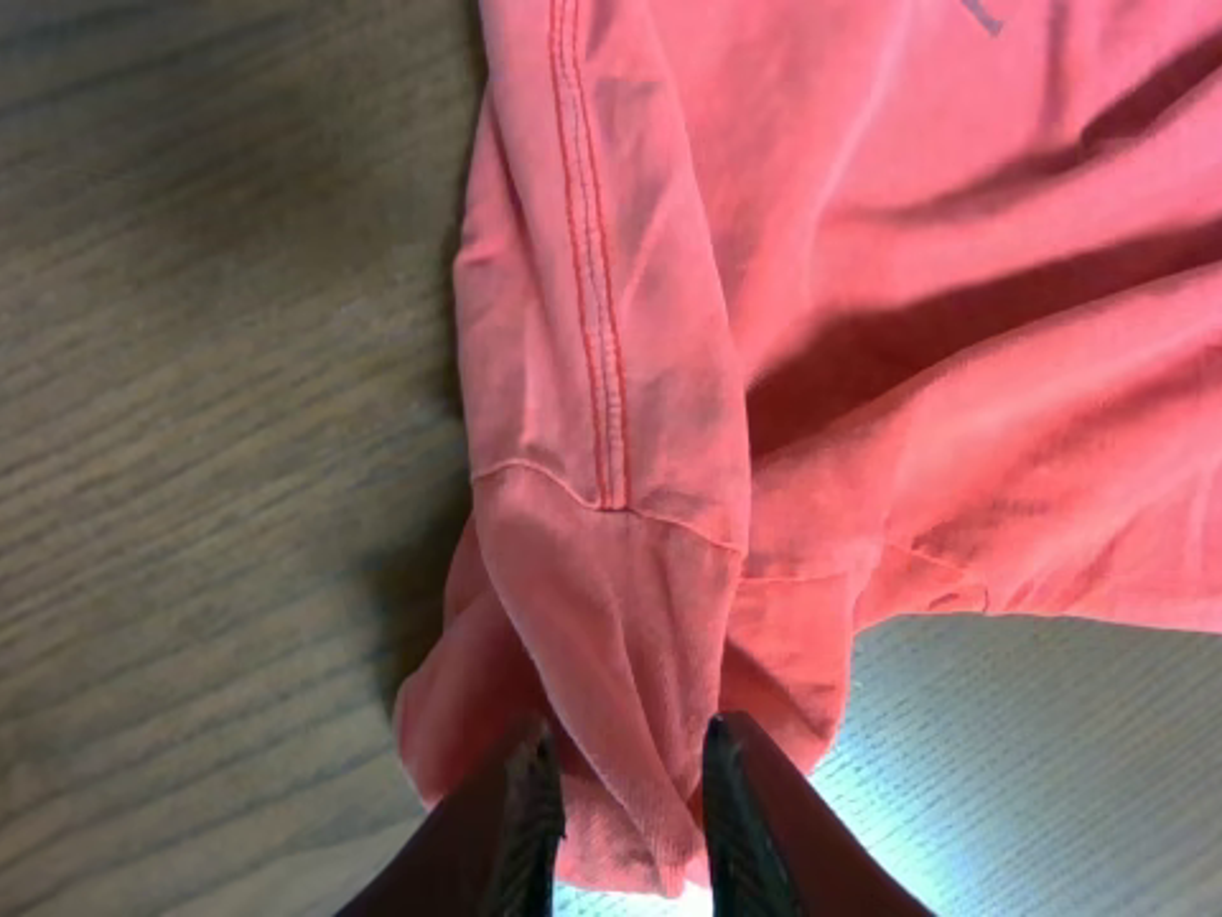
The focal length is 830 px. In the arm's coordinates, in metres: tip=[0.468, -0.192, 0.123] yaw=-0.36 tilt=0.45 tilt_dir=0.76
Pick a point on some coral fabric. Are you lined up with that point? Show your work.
Coral fabric: at (950, 276)
Spot straight below the gripper: (543, 594)
Offset right in the picture ≈ 0.118 m
Offset up in the picture ≈ 0.080 m
Picture right, in the arm's axes = (cos(yaw), sin(yaw)) = (cos(-0.36), sin(-0.36)) = (0.936, -0.352)
Picture up, in the arm's axes = (-sin(yaw), cos(yaw)) = (0.352, 0.936)
Move = offset right × picture right + offset up × picture up = 0.118 × (0.936, -0.352) + 0.080 × (0.352, 0.936) = (0.139, 0.033) m
Goal = tip + move = (0.468, -0.192) + (0.139, 0.033) = (0.607, -0.159) m
Distance to move = √(0.139² + 0.033²) = 0.143 m
Lined up (within 0.02 m)? 0.143 ≥ 0.02, so no
